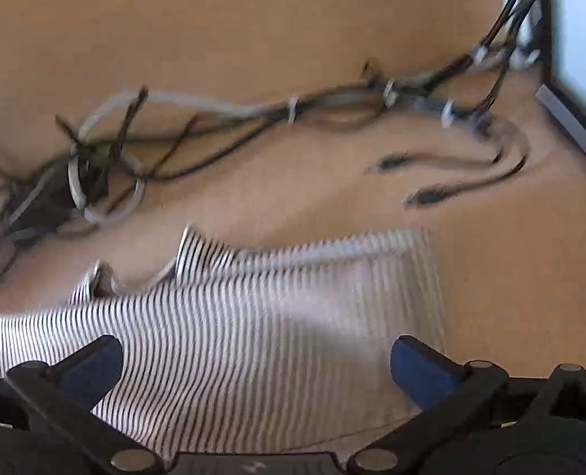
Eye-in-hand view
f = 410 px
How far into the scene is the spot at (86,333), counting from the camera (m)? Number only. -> 0.165
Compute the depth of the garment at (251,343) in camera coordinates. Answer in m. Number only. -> 0.167
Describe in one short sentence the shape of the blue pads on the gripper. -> The blue pads are rounded, elongated blocks.
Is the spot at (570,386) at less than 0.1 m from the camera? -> Yes
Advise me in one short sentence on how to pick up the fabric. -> Pinch a raised fold or edge of the fabric between the fingers and lift it gently.
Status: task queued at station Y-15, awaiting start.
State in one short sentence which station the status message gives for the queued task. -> The task is queued at station Y-15.
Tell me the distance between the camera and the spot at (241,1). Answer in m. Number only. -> 0.267
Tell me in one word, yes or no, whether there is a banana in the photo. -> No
